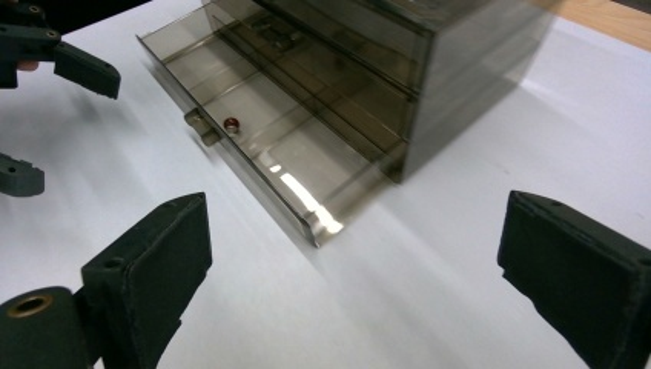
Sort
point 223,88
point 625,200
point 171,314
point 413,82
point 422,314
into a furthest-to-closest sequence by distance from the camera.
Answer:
point 223,88 → point 625,200 → point 422,314 → point 413,82 → point 171,314

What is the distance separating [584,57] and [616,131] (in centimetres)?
8.0

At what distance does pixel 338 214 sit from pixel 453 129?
0.092m

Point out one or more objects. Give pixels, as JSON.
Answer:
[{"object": "small ring", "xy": [229, 125]}]

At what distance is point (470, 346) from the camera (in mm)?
157

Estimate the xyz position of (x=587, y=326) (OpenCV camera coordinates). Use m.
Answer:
(0.055, 0.030, 0.069)

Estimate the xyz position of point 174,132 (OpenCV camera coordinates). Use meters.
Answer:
(-0.113, -0.038, 0.250)

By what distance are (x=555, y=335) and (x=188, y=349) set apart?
0.584ft

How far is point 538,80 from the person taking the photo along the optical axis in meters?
0.254

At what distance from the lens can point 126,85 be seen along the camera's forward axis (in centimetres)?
28.6

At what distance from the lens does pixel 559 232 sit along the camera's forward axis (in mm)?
74

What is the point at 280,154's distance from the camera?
229 millimetres

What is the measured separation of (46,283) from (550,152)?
31.7cm

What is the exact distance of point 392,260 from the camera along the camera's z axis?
0.602 ft

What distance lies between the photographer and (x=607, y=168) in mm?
207

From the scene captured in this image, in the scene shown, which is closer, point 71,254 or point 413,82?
point 413,82

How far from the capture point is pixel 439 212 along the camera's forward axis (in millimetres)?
198

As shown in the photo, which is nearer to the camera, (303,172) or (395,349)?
(395,349)
